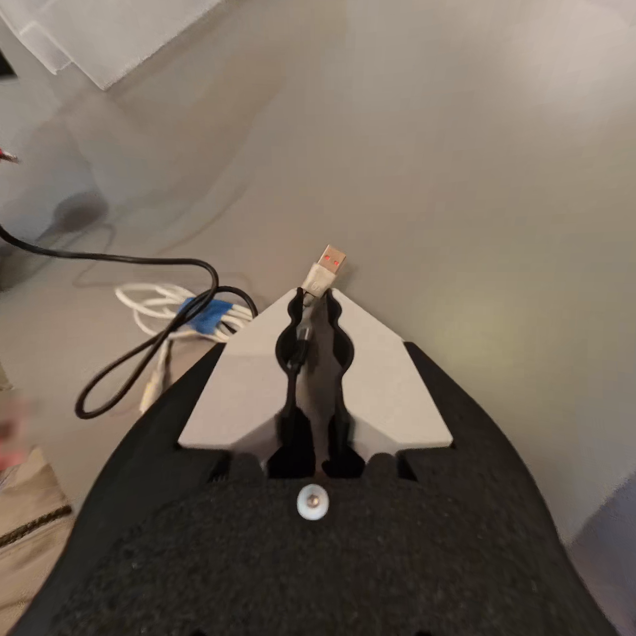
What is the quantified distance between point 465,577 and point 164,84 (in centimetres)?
32.9

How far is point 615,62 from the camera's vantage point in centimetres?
16.6

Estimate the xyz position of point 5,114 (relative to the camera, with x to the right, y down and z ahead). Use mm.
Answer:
(-283, -185, 242)

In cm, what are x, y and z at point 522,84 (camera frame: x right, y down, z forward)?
(13.3, -15.1, 17.3)

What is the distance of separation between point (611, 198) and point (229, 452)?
230 millimetres

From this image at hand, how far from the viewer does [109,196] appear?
205mm

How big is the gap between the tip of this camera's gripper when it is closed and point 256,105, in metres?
0.160

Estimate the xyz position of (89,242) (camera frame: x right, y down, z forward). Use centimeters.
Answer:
(-17.1, -5.6, 19.9)

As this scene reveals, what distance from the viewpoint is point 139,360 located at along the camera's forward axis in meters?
0.174

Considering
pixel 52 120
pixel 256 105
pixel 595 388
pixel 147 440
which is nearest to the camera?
pixel 147 440

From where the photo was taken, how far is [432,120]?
0.178m

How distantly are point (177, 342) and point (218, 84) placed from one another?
0.672ft

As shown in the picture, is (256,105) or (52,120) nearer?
(256,105)

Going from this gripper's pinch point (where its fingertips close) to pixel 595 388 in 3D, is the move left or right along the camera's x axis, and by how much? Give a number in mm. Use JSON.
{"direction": "right", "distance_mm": 141}

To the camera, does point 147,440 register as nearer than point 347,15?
Yes

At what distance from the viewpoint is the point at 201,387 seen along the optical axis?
78 millimetres

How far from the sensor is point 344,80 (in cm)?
19.4

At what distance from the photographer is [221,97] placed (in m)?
0.208

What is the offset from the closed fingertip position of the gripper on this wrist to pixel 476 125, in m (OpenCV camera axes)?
(0.103, -0.109, 0.020)

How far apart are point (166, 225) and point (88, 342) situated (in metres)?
0.096

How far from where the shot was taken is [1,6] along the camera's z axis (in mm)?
166

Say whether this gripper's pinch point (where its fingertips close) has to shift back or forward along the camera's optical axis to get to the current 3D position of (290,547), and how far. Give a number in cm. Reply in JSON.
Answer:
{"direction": "back", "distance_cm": 10.8}

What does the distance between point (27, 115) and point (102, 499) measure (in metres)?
0.357

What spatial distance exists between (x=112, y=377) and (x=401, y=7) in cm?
33.5

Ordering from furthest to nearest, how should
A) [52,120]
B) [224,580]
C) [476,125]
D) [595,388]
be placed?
[52,120] → [476,125] → [595,388] → [224,580]

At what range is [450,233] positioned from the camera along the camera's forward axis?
161 millimetres

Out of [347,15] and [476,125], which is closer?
[476,125]
